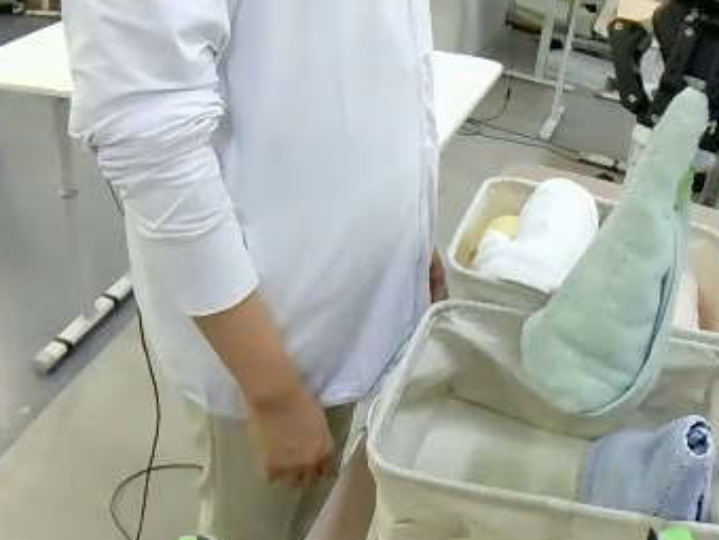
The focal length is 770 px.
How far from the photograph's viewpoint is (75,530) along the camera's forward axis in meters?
1.543

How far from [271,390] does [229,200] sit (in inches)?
7.79

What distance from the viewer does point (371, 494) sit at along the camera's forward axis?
630mm

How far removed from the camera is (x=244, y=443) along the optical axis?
869mm

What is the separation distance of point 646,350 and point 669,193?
0.102 metres

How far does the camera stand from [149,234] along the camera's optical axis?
2.116 feet

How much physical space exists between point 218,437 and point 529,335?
49.8 cm

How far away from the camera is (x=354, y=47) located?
0.680 m

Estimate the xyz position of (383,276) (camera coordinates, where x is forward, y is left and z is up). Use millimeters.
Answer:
(822, -26, -6)

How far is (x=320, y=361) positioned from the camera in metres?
0.825

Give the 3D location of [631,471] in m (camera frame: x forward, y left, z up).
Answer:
(0.537, -0.204, -0.149)

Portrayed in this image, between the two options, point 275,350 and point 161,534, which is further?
point 161,534

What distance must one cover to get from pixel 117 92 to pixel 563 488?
19.60 inches

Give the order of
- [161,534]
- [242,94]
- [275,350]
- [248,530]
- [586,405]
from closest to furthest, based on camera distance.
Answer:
1. [586,405]
2. [242,94]
3. [275,350]
4. [248,530]
5. [161,534]

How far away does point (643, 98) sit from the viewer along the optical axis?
44.0 centimetres

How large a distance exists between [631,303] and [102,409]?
167.6cm

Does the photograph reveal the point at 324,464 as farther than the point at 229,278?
Yes

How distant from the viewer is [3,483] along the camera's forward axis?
1.634 m

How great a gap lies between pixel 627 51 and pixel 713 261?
1.437 ft

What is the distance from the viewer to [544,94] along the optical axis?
405.0cm

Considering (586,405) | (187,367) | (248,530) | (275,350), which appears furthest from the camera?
(248,530)

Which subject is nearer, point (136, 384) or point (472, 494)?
point (472, 494)

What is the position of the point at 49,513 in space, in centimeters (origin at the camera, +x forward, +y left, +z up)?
(157.4, 70.7, -53.1)
